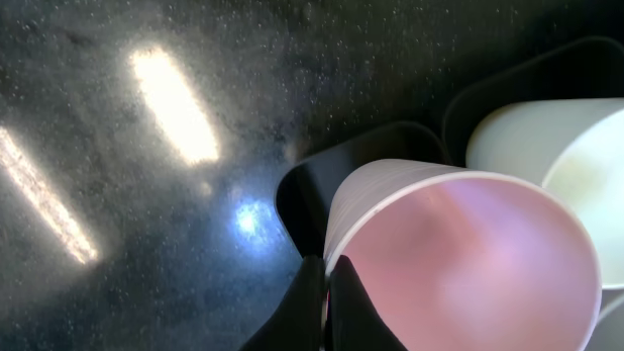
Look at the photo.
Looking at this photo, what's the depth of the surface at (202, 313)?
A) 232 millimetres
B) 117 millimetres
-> A
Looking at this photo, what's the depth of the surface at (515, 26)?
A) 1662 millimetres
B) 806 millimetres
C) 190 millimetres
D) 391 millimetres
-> C
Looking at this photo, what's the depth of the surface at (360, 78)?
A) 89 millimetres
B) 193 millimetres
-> B
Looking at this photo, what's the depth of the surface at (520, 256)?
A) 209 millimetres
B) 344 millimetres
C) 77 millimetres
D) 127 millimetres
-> D
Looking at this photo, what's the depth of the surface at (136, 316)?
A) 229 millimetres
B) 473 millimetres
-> A
